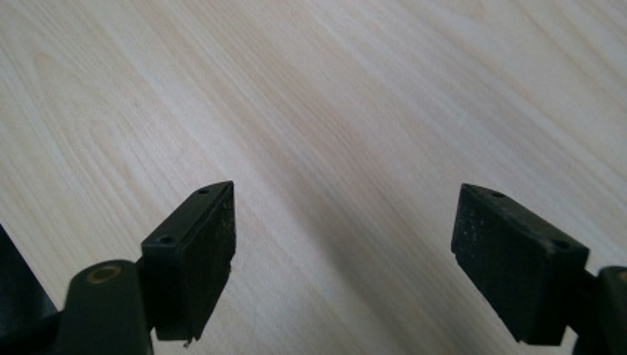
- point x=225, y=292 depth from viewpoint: 14.5 centimetres
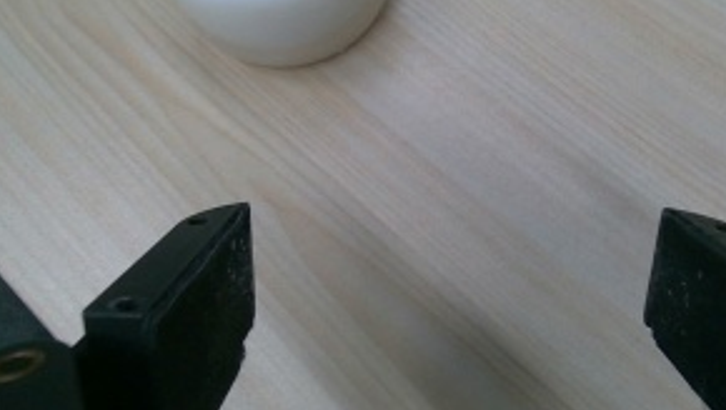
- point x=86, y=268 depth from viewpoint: 16.1 centimetres
